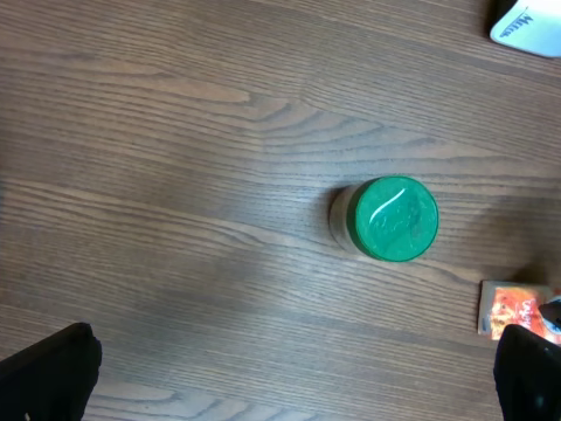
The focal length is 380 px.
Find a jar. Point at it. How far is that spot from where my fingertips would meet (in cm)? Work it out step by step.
Where the fingertips would meet: at (278, 345), depth ≈ 9.5 cm
Jar: at (383, 216), depth ≈ 27.9 cm
Forward = object depth - fingertip depth = 27.9 - 9.5 = 18.4 cm
Right of the fingertips ≈ 7.5 cm
Down from the fingertips ≈ -3.0 cm
Distance = √(forward² + right² + down²) = √(18.4² + 7.5² + (-3.0)²) = 20.1 cm
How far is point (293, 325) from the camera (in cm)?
35.7
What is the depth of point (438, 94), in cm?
37.7
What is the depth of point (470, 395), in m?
0.373
